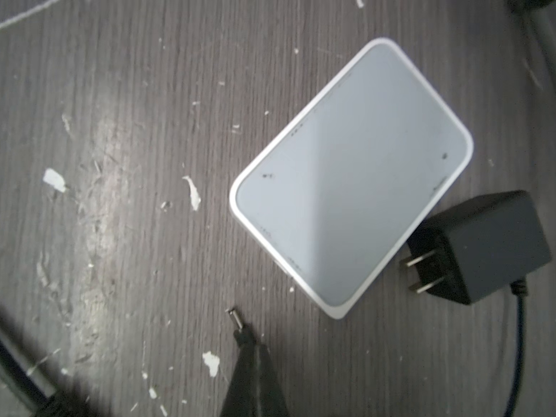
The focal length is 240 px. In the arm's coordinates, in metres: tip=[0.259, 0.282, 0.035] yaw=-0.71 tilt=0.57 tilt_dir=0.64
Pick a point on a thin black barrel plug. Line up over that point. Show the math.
Thin black barrel plug: at (236, 321)
Where the gripper would land: (248, 333)
Offset right in the image ~ -0.006 m
Offset up in the image ~ 0.005 m
Image right, in the arm's axes = (cos(yaw), sin(yaw)) = (cos(-0.71), sin(-0.71)) = (0.758, -0.652)
Image up, in the arm's axes = (-sin(yaw), cos(yaw)) = (0.652, 0.758)
Move = offset right * image right + offset up * image up = -0.006 * (0.758, -0.652) + 0.005 * (0.652, 0.758) = (-0.001, 0.008) m
Target = tip + move = (0.259, 0.282) + (-0.001, 0.008) = (0.258, 0.290) m
Distance to move = sqrt((-0.001)**2 + 0.008**2) = 0.008 m
Lined up before moving (within 0.02 m)? 0.008 < 0.02, so yes
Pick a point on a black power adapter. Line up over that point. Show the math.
Black power adapter: at (484, 246)
Where the gripper would land: (248, 333)
Offset right in the image ~ 0.102 m
Offset up in the image ~ 0.039 m
Image right, in the arm's axes = (cos(yaw), sin(yaw)) = (cos(-0.71), sin(-0.71)) = (0.758, -0.652)
Image up, in the arm's axes = (-sin(yaw), cos(yaw)) = (0.652, 0.758)
Move = offset right * image right + offset up * image up = 0.102 * (0.758, -0.652) + 0.039 * (0.652, 0.758) = (0.103, -0.037) m
Target = tip + move = (0.259, 0.282) + (0.103, -0.037) = (0.362, 0.245) m
Distance to move = sqrt(0.103**2 + (-0.037)**2) = 0.109 m
Lined up before moving (within 0.02 m)? 0.109 >= 0.02, so no
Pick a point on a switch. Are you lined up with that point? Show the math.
Switch: at (350, 175)
Where the gripper would land: (248, 333)
Offset right in the image ~ 0.052 m
Offset up in the image ~ 0.073 m
Image right, in the arm's axes = (cos(yaw), sin(yaw)) = (cos(-0.71), sin(-0.71)) = (0.758, -0.652)
Image up, in the arm's axes = (-sin(yaw), cos(yaw)) = (0.652, 0.758)
Move = offset right * image right + offset up * image up = 0.052 * (0.758, -0.652) + 0.073 * (0.652, 0.758) = (0.087, 0.021) m
Target = tip + move = (0.259, 0.282) + (0.087, 0.021) = (0.346, 0.303) m
Distance to move = sqrt(0.087**2 + 0.021**2) = 0.089 m
Lined up (within 0.02 m)? 0.089 >= 0.02, so no
